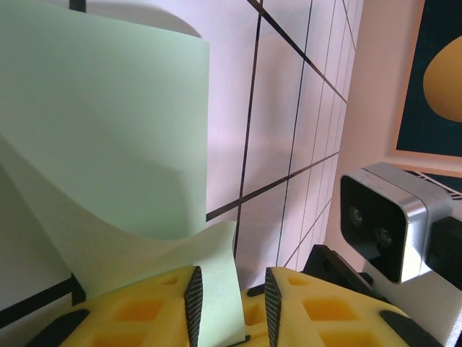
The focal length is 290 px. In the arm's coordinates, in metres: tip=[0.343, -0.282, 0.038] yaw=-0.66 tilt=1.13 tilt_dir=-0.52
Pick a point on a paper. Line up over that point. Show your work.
Paper: at (103, 95)
Where the gripper would land: (174, 260)
Error right in the image ≈ -0.018 m
Error up in the image ≈ 0.058 m
Image right, in the arm's axes = (cos(yaw), sin(yaw)) = (cos(-0.66), sin(-0.66)) = (0.790, -0.613)
Image up, in the arm's axes = (-sin(yaw), cos(yaw)) = (0.613, 0.790)
Move = error right * image right + error up * image up = -0.018 * (0.790, -0.613) + 0.058 * (0.613, 0.790) = (0.021, 0.057) m
New position = tip + move = (0.343, -0.282) + (0.021, 0.057) = (0.364, -0.225) m
Distance to move = sqrt(0.021^2 + 0.057^2) = 0.061 m
Lined up before moving (within 0.02 m)? 0.061 >= 0.02, so no
